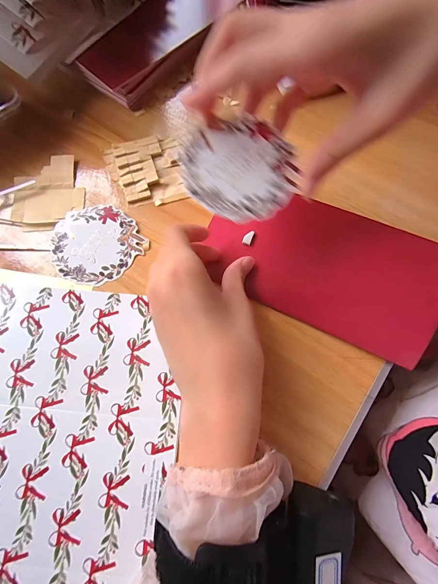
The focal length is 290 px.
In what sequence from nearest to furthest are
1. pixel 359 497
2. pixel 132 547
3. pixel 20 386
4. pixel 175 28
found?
pixel 132 547, pixel 20 386, pixel 359 497, pixel 175 28

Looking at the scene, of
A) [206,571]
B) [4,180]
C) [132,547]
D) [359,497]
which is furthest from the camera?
[4,180]

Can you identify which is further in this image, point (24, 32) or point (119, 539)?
point (24, 32)

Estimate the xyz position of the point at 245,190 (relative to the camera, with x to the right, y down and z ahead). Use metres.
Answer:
(0.015, -0.058, 0.169)

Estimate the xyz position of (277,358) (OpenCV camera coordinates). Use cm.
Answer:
(4.1, 4.8, 20.1)

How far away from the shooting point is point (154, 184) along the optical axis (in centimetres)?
24.6

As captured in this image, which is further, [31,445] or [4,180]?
[4,180]

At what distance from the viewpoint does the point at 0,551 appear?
0.510ft

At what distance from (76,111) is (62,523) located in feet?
1.100

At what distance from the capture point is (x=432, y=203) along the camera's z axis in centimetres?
25.0

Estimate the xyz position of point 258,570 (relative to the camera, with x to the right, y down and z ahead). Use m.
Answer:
(0.016, 0.115, 0.112)

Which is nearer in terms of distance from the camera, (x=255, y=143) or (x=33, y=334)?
(x=255, y=143)

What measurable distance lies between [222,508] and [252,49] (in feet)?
0.667

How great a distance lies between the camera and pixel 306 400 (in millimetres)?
191

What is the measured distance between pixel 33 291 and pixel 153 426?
0.136 metres

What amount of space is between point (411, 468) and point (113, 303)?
0.232 metres

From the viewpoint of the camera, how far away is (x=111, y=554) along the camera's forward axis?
0.157 meters

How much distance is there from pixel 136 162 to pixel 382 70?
187mm

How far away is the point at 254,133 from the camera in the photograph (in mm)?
181

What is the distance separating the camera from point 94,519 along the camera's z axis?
6.39 inches

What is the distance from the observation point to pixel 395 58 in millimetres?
131

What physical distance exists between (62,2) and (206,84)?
21.3 cm

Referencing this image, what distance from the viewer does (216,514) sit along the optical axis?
0.109 m
